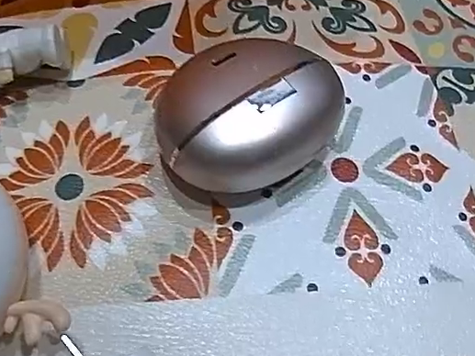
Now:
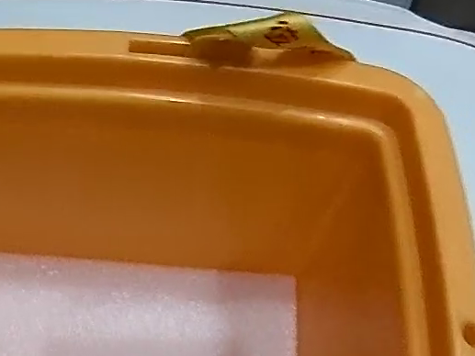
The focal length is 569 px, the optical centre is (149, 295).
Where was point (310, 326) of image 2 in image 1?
out of view
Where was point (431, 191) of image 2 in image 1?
out of view
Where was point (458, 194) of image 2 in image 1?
out of view
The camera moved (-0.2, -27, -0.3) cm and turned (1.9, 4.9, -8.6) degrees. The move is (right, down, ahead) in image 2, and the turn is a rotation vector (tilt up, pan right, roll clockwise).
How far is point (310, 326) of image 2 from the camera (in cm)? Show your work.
In image 1: out of view, so can't triangulate
Depth ≈ 25.0 cm
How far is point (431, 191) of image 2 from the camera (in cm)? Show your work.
In image 1: out of view, so can't triangulate
Depth ≈ 15.3 cm
